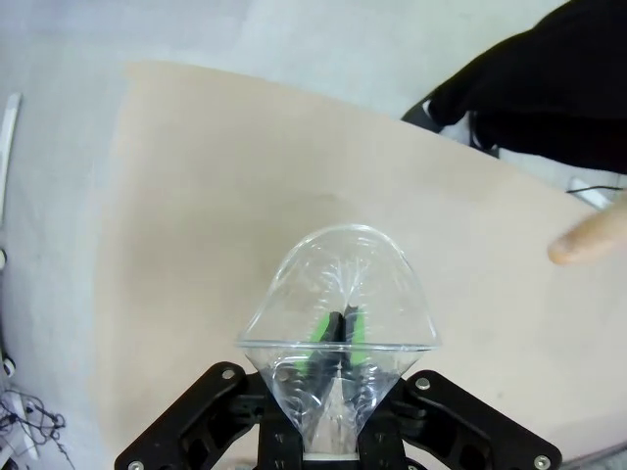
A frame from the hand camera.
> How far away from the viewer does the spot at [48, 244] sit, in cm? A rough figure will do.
It's about 100 centimeters away.
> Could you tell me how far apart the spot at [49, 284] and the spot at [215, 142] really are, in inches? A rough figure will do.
Best guess: 50 inches.
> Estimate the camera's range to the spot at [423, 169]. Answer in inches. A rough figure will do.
About 8 inches.
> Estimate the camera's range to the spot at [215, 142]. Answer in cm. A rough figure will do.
The spot at [215, 142] sits about 19 centimeters away.
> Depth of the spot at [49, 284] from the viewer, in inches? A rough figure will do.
That's 40 inches.
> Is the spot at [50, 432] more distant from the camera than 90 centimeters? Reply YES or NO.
YES
